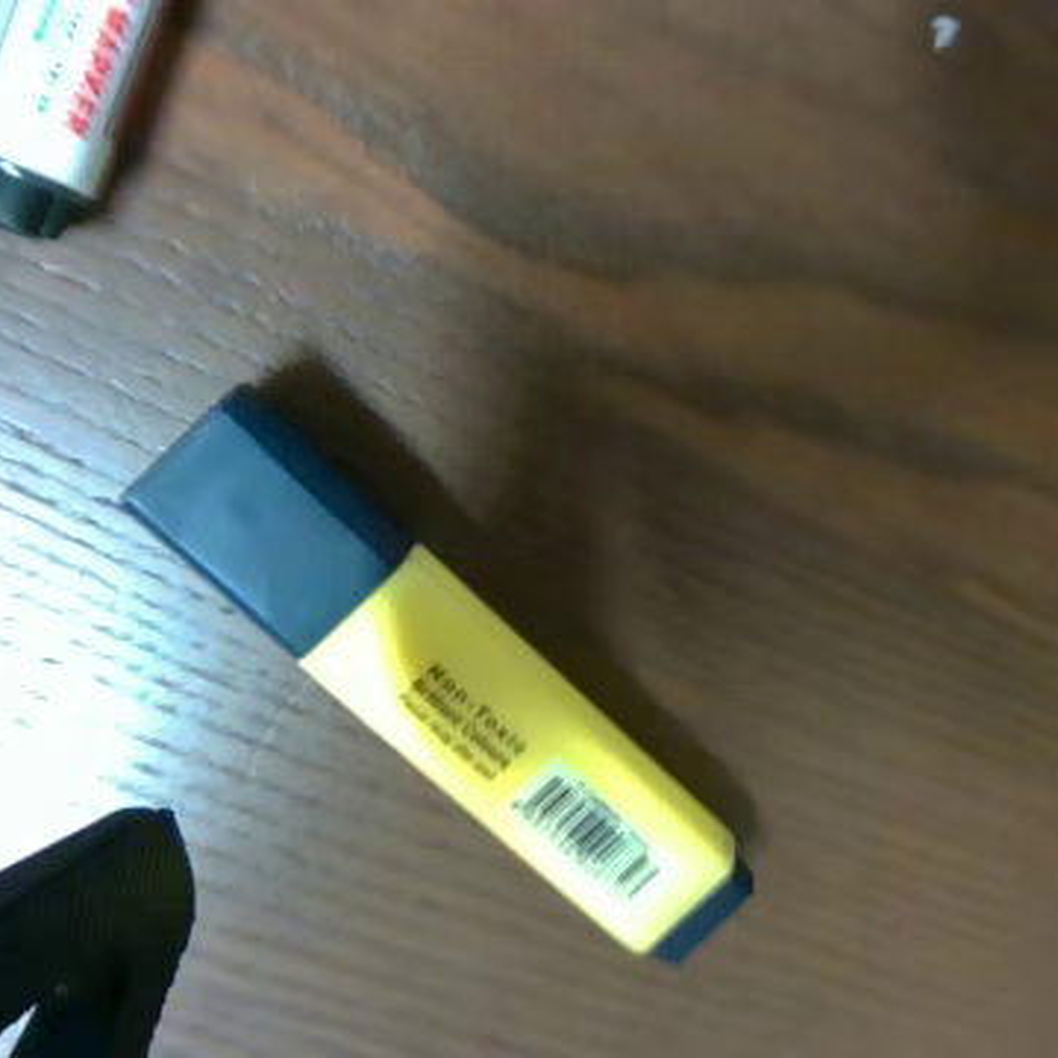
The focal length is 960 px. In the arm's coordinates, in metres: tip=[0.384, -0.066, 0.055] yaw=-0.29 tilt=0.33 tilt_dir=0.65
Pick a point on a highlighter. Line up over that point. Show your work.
Highlighter: at (386, 630)
Going straight down, the gripper lands at: (555, 697)
Error right in the image ≈ -0.026 m
Error up in the image ≈ 0.012 m
Image right, in the arm's axes = (cos(yaw), sin(yaw)) = (cos(-0.29), sin(-0.29)) = (0.958, -0.286)
Image up, in the arm's axes = (-sin(yaw), cos(yaw)) = (0.286, 0.958)
Move = error right * image right + error up * image up = -0.026 * (0.958, -0.286) + 0.012 * (0.286, 0.958) = (-0.021, 0.019) m
New position = tip + move = (0.384, -0.066) + (-0.021, 0.019) = (0.363, -0.047) m
Distance to move = sqrt((-0.021)^2 + 0.019^2) = 0.028 m
Lined up to begin with (within 0.02 m)? 0.028 >= 0.02, so no
